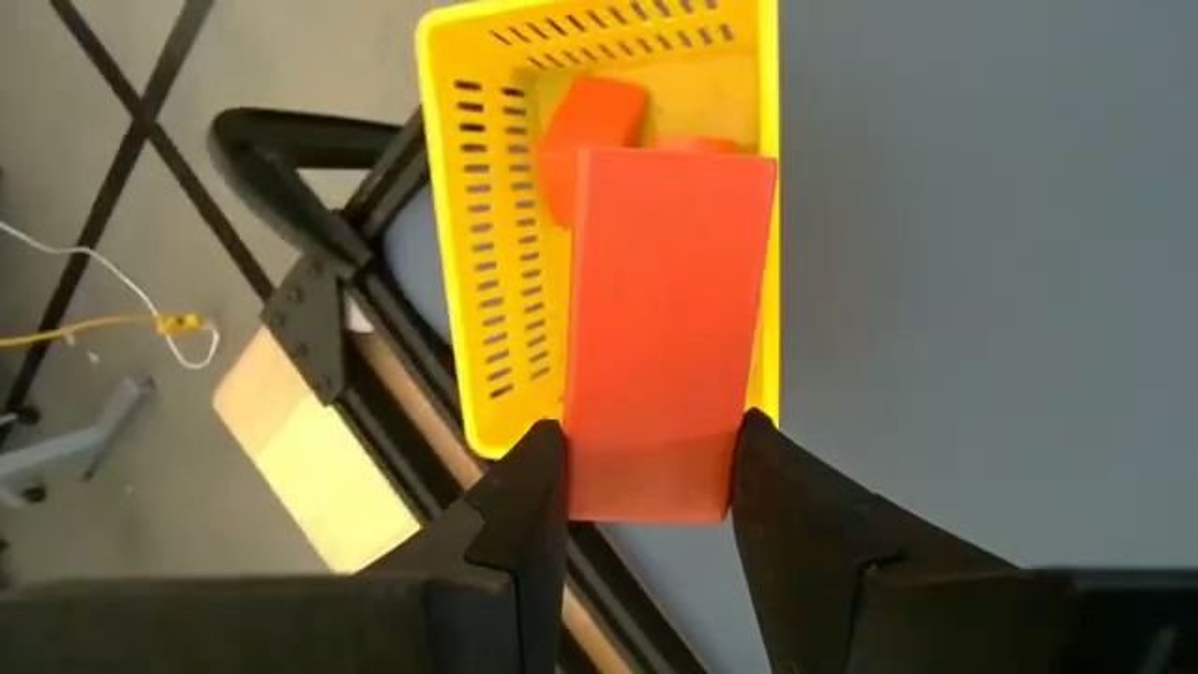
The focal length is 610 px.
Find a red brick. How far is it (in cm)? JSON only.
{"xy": [667, 328], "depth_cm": 9.8}
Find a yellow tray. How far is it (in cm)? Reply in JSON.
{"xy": [455, 263], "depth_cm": 21.5}
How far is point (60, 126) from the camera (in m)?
1.74
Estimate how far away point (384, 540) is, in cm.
35.0
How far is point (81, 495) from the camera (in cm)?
217.5
